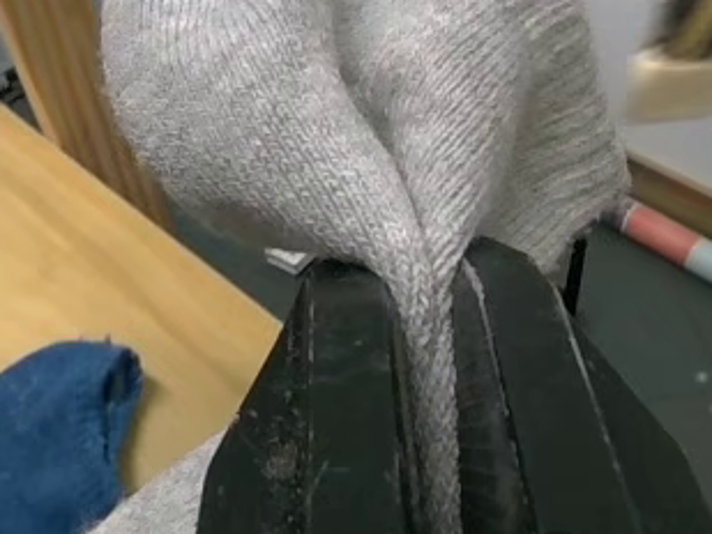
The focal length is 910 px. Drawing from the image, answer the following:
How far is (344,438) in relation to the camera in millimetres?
67

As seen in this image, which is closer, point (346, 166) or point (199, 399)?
point (346, 166)

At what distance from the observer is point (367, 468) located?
0.065 meters

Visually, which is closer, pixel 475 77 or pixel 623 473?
pixel 623 473

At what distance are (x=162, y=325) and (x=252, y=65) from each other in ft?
0.918

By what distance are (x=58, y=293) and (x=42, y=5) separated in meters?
0.141

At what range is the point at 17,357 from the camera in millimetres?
358

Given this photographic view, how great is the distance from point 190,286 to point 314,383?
1.009ft

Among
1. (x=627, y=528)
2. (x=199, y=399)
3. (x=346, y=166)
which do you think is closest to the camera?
(x=627, y=528)

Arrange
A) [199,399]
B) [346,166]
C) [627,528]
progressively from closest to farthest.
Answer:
[627,528], [346,166], [199,399]

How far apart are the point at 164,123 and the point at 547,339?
47 mm

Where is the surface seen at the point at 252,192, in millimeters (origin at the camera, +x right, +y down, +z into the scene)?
(-11, -8, 92)

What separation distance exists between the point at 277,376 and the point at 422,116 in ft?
0.112

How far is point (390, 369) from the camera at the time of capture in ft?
0.241

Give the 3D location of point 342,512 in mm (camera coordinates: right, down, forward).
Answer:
(-1, 16, 62)

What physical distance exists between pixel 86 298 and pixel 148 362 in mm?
48

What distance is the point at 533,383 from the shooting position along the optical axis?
0.071 m

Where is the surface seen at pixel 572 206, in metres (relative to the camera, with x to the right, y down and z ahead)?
(0.030, -0.008, 0.123)

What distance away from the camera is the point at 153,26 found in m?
0.097

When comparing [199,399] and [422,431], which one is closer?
[422,431]

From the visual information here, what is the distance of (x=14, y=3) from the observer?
406mm

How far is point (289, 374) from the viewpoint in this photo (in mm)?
77

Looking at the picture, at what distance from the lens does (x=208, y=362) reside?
34.7 cm
